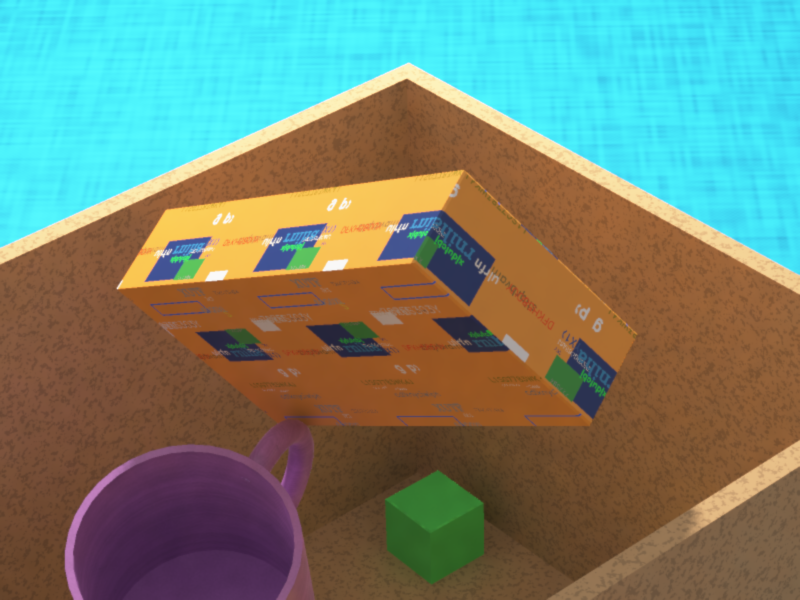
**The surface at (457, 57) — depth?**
1524 mm

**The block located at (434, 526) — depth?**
1105 mm

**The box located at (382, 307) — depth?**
830 mm

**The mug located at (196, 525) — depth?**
976 mm

